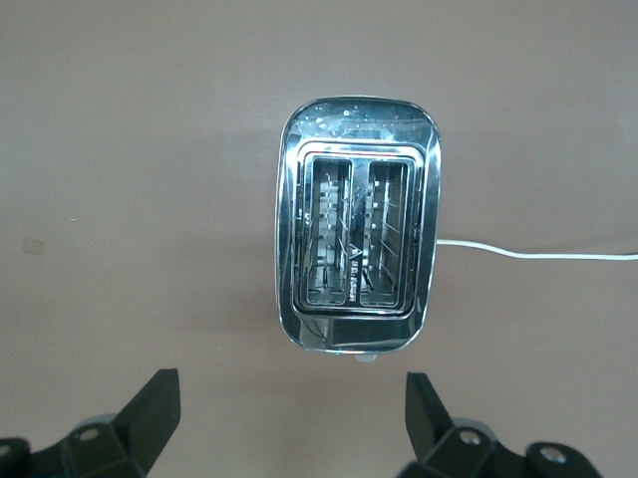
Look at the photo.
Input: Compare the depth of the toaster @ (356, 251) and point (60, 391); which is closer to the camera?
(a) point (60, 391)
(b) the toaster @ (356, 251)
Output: (b)
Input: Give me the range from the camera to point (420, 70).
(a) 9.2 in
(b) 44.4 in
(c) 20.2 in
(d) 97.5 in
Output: (c)
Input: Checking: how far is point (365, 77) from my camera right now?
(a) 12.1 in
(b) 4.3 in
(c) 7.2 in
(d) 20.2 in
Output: (d)
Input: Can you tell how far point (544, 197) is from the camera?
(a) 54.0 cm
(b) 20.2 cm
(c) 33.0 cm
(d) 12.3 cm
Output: (a)
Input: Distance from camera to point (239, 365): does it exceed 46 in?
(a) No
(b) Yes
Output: (a)
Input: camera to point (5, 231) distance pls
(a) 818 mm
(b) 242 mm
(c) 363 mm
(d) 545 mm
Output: (d)
